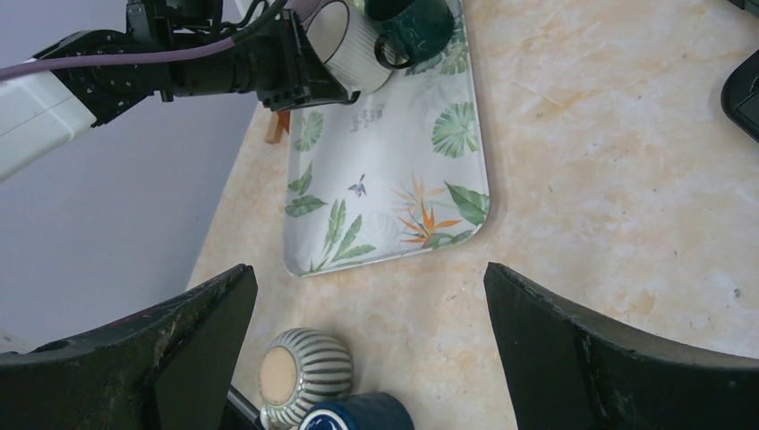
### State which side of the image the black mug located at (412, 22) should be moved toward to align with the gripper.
Left

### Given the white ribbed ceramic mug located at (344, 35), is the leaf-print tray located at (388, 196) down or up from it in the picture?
Down

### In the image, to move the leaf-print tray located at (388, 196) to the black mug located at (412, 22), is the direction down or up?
Up

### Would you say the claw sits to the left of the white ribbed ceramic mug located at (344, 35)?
No

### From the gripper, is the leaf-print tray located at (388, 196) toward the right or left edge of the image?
Right

